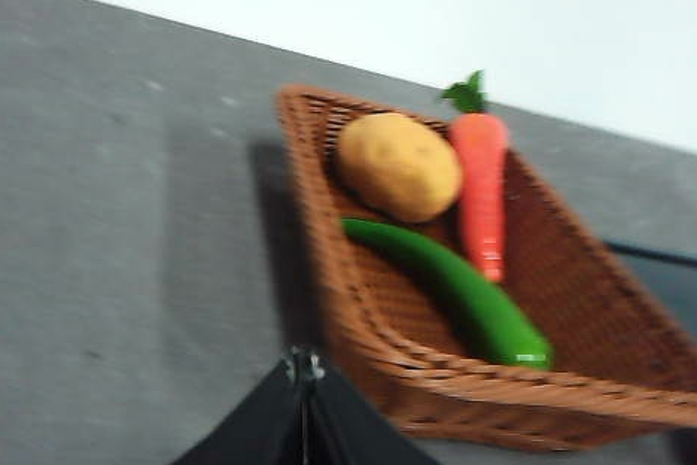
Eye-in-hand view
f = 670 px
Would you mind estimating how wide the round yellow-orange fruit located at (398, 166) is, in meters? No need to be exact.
That'd be about 0.06 m.
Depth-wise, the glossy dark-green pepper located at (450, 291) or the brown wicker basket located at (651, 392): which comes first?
I'd say the brown wicker basket.
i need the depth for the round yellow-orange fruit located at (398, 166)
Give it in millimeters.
I'd estimate 433 mm.
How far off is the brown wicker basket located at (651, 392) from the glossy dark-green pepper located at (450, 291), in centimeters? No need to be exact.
About 11 cm.
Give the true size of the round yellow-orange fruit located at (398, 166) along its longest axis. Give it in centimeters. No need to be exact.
I make the round yellow-orange fruit located at (398, 166) about 9 cm.
